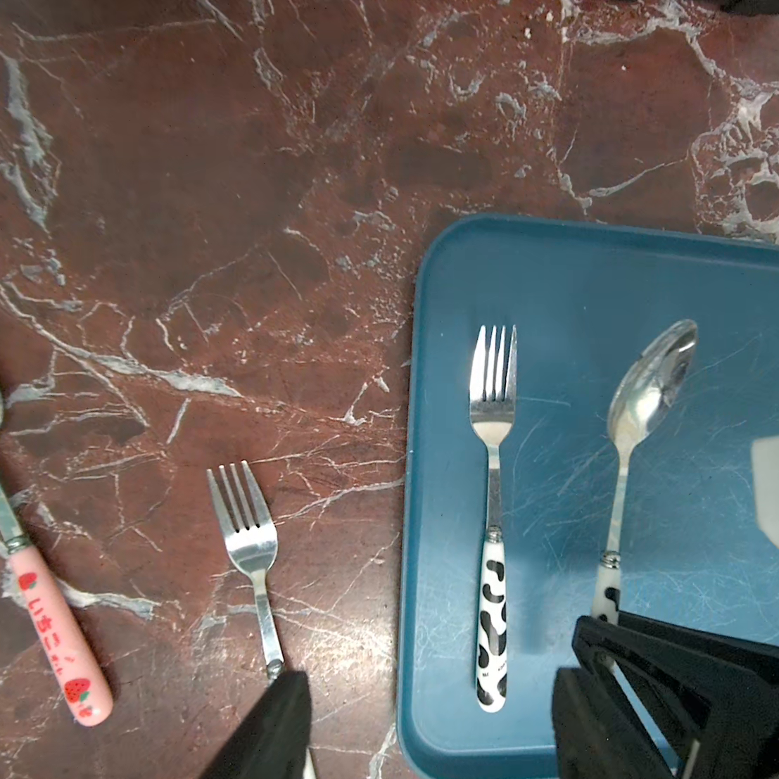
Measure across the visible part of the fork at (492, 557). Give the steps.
Real size ≈ 17.8 cm
Edges: (492, 328), (492, 711)
Size in pixels = 711 − 328 = 383 px
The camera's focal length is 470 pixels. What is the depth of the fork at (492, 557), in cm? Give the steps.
Depth = focal length × real size / size in pixels = 470 × 17.8 / 383 = 21.8 cm
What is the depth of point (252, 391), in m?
0.226
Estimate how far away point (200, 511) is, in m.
0.225
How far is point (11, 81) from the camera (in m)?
0.203
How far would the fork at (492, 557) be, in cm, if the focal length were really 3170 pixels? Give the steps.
Depth = focal length × real size / size in pixels = 3170 × 17.8 / 383 = 147.3 cm
